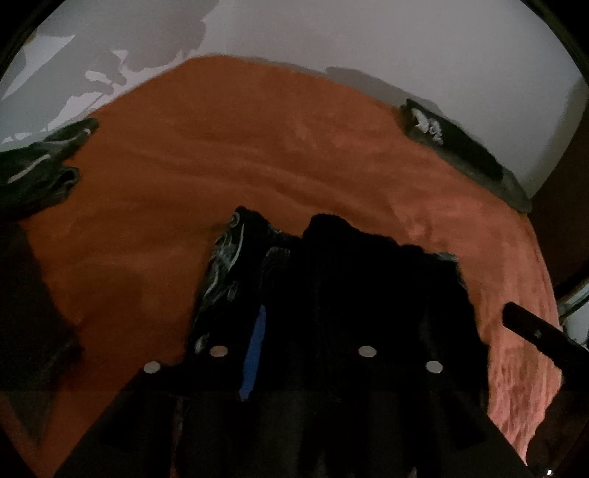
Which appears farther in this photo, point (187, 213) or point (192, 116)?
point (192, 116)

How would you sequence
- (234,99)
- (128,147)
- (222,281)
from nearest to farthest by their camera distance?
(222,281)
(128,147)
(234,99)

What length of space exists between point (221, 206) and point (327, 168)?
17.0 cm

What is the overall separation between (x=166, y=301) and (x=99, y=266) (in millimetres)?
90

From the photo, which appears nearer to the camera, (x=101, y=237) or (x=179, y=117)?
(x=101, y=237)

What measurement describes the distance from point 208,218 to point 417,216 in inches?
11.44

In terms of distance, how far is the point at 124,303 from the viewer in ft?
0.529

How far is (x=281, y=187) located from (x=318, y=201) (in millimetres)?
50

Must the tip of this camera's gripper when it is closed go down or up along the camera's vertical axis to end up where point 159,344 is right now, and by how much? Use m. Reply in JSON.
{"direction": "down", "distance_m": 0.046}

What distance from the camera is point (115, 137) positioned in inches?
11.00

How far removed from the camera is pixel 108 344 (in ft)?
0.452

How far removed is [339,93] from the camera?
543 millimetres

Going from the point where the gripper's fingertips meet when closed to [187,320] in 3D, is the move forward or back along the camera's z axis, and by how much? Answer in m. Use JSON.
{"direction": "forward", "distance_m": 0.042}

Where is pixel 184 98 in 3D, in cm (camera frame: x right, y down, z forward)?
(-24.7, -34.4, 38.9)

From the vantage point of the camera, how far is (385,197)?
0.311 meters

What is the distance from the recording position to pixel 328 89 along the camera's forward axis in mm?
545

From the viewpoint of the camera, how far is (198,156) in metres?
0.280

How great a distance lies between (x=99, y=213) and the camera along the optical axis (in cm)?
19.9

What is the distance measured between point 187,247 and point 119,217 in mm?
102

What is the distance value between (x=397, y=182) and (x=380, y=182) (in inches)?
1.60

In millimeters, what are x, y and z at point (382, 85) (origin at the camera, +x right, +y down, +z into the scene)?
(362, -654, 677)

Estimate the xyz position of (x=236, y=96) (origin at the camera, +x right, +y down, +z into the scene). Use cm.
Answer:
(-12.6, -34.6, 41.8)

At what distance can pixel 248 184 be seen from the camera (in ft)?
0.881

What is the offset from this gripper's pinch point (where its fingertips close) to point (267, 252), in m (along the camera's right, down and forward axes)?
(-0.020, -0.032, 0.058)

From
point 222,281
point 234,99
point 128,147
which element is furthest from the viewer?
point 234,99

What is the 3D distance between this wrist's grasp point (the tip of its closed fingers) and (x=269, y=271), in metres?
0.054

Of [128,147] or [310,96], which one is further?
[310,96]
